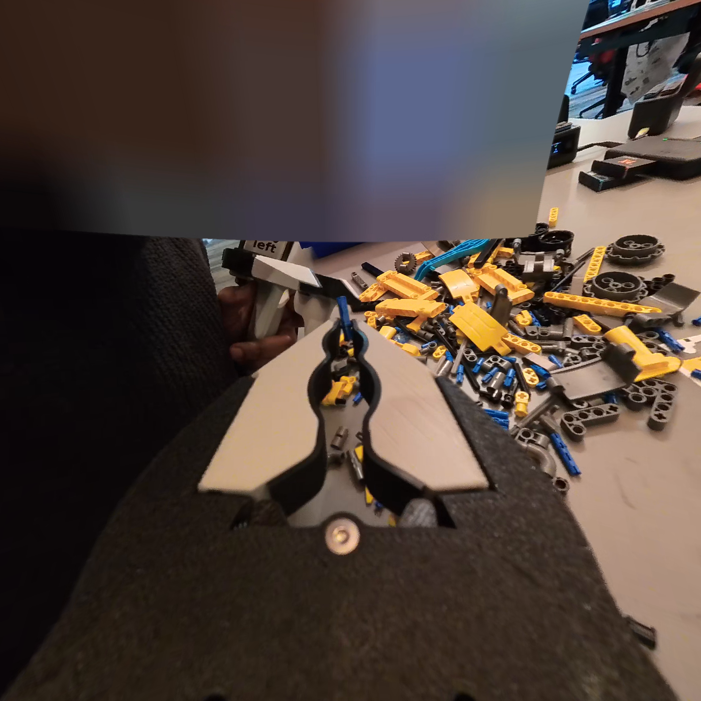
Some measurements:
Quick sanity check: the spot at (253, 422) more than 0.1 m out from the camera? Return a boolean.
false
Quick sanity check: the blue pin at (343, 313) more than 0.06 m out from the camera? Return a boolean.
true
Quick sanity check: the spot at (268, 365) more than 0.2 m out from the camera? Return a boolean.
false
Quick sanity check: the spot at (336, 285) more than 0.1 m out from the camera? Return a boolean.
true
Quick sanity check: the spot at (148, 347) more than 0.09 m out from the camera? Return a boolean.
true
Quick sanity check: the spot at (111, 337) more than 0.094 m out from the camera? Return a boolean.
true
